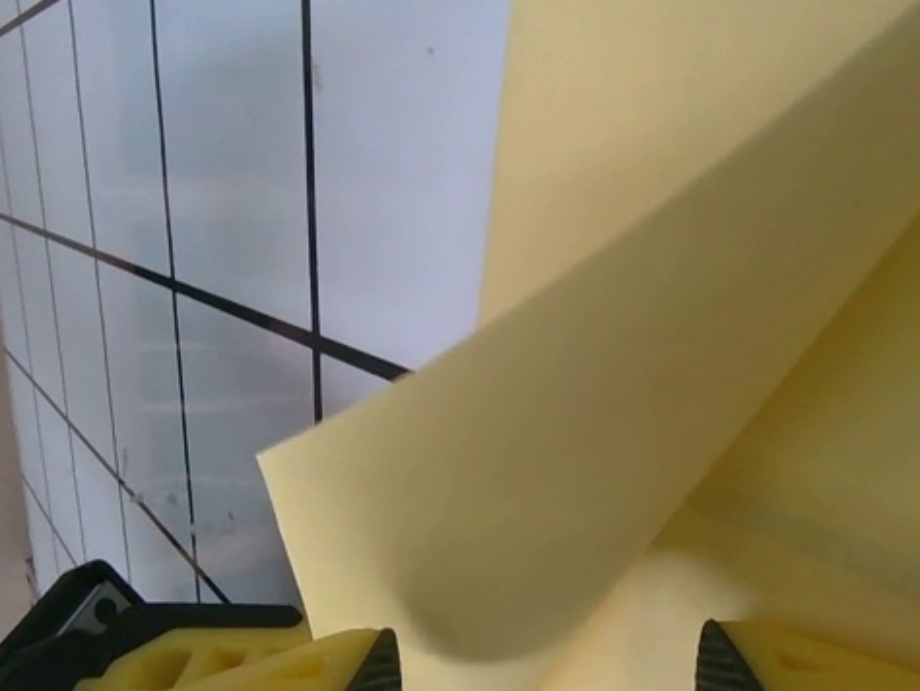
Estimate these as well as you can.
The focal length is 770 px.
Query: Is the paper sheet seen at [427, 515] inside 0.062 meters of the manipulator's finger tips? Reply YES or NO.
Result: YES.
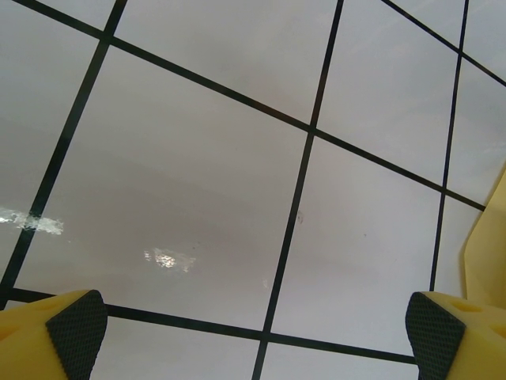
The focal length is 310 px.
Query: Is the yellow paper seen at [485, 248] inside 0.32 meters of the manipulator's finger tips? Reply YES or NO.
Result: YES.
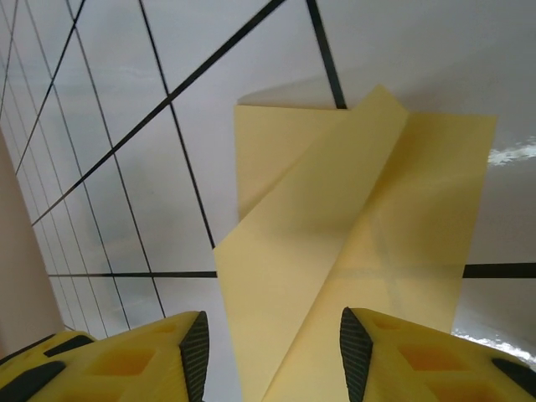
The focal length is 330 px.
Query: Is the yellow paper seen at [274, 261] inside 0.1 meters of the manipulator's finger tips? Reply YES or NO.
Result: YES.
